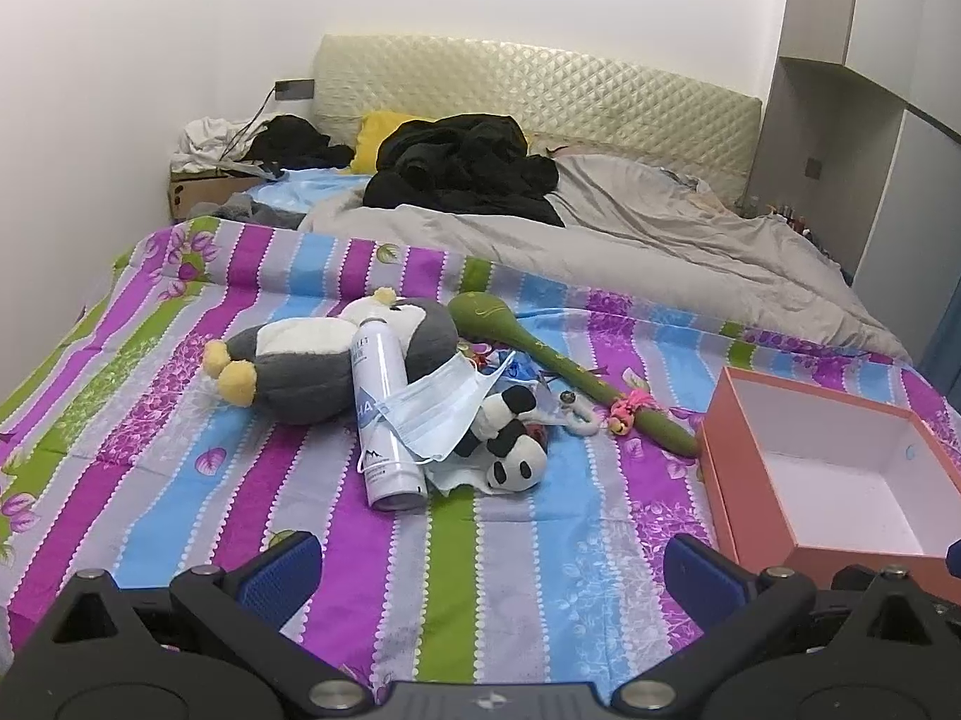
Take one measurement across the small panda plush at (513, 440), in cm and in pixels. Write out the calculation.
Actual span ≈ 9.3 cm
Opposite edges: (479, 409), (545, 469)
Span in the image = √((545 − 479)² + (469 − 409)²) = 89 px
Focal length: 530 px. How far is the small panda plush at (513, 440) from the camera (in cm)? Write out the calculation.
Distance = focal length × actual span ÷ span in the image = 530 × 9.3 ÷ 89 = 55.4 cm
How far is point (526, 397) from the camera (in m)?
0.560
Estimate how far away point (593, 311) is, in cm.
89.8
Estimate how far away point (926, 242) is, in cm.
163.6
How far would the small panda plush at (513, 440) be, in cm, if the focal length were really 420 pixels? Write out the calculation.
Distance = focal length × actual span ÷ span in the image = 420 × 9.3 ÷ 89 = 43.9 cm
